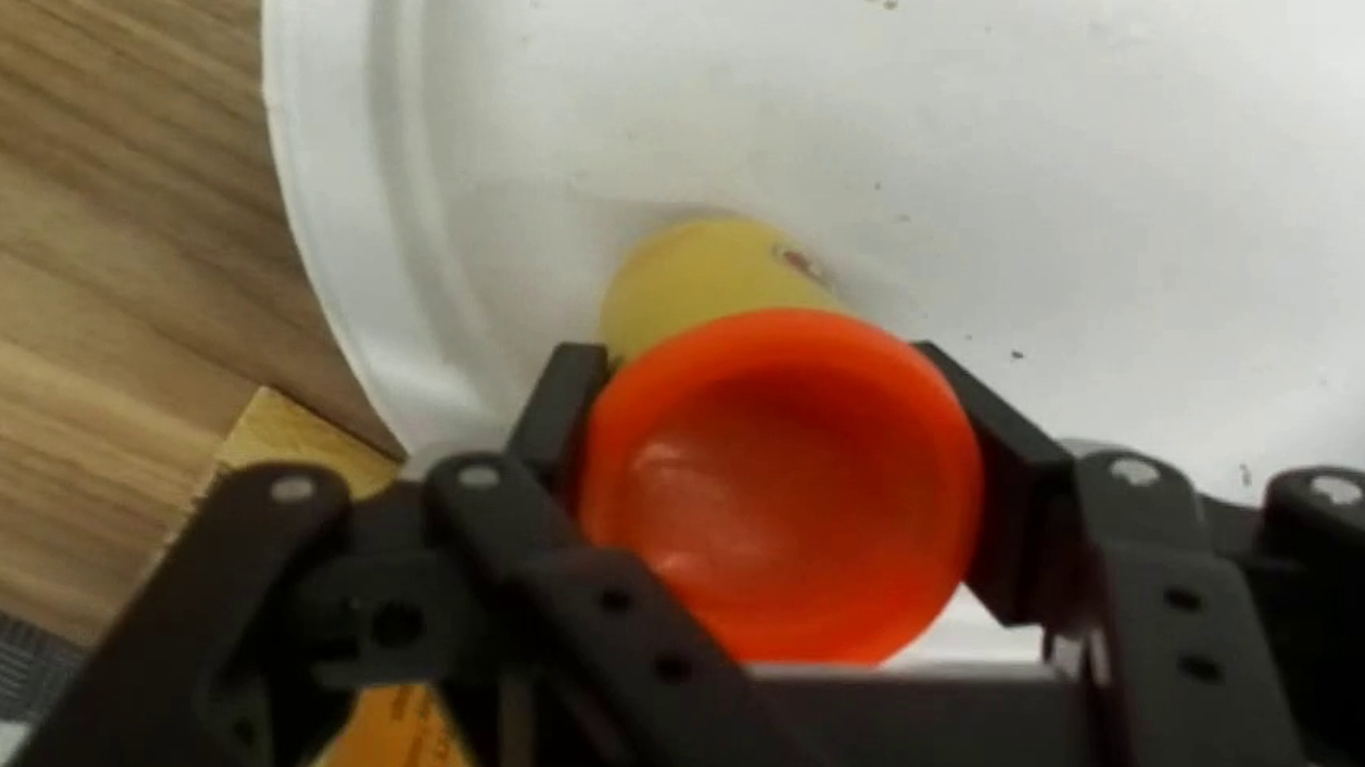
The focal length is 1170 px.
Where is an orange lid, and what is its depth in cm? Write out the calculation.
Location: (777, 441)
Edges: (642, 354), (946, 601)
Size in pixels = √((946 - 642)² + (601 - 354)²) = 392 px
Real size ≈ 4.9 cm
Distance from the camera = focal length · real size / size in pixels = 1170 · 4.9 / 392 = 14.6 cm
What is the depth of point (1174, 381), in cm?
19.1
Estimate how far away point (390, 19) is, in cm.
16.9
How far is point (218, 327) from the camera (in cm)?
20.9
